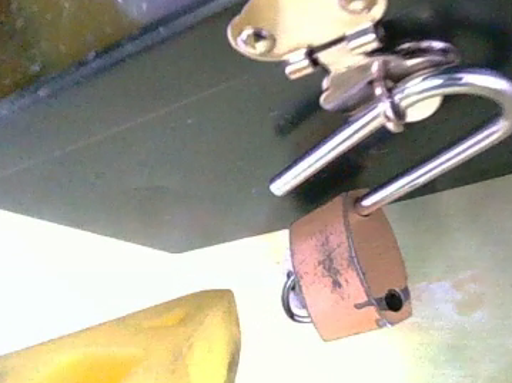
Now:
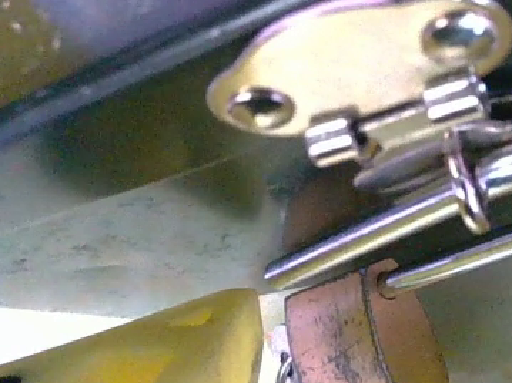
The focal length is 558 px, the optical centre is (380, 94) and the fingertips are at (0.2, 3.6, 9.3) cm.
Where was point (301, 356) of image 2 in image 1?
[300, 265]
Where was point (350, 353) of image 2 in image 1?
[333, 255]
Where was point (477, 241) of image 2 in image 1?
[417, 166]
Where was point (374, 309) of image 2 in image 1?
[351, 221]
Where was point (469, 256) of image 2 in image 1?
[413, 176]
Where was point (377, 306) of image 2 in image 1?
[353, 219]
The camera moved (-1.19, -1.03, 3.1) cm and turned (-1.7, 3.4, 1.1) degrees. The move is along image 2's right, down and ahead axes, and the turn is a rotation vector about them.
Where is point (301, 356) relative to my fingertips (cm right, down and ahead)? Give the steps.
In image 1: (300, 265)
Lens distortion: small
With the camera's turn undone = (300, 265) rotated by (1.7, -3.4, -1.1) degrees = (270, 250)
Disparity in y = 250 - 356 = -106 px
Pixels from centre = 250 - 94 = 156 px
Depth = (focal length × move down - pixels from centre × move ahead) / disparity = (558 × (-1.03) - 156 × 3.1) / (-106) = (-574.74 - 483.6) / (-106) = -1058.34 / (-106) = 10.0 cm
Right of the camera = (x - centre x) × depth / focal length = (301 - 380) × 10.0 / 558 = -1.4 cm
Down from the camera = (y - centre y) × depth / focal length = (356 - 94) × 10.0 / 558 = 4.7 cm
Offset = (right, down, depth) - fingertips = (-1.4, 4.7, 10.0) - (0.2, 3.6, 9.3) = (-1.6, 1.1, 0.7) cm
Between the fingers? maybe
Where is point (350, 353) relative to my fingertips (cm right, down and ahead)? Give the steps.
In image 1: (333, 255)
Lens distortion: small
With the camera's turn undone = (333, 255) rotated by (1.7, -3.4, -1.1) degrees = (303, 239)
Disparity in y = 239 - 353 = -114 px
Pixels from centre = 239 - 94 = 145 px
Depth = (focal length × move down - pixels from centre × move ahead) / disparity = (558 × (-1.03) - 145 × 3.1) / (-114) = (-574.74 - 449.5) / (-114) = -1024.24 / (-114) = 9.0 cm
Right of the camera = (x - centre x) × depth / focal length = (350 - 380) × 9.0 / 558 = -0.5 cm
Down from the camera = (y - centre y) × depth / focal length = (353 - 94) × 9.0 / 558 = 4.2 cm
Offset = (right, down, depth) - fingertips = (-0.5, 4.2, 9.0) - (0.2, 3.6, 9.3) = (-0.7, 0.6, -0.3) cm
Between the fingers? yes
